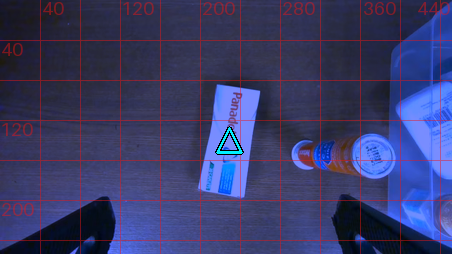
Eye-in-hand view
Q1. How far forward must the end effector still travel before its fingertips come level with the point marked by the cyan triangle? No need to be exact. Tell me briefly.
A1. It's 15 centimeters.

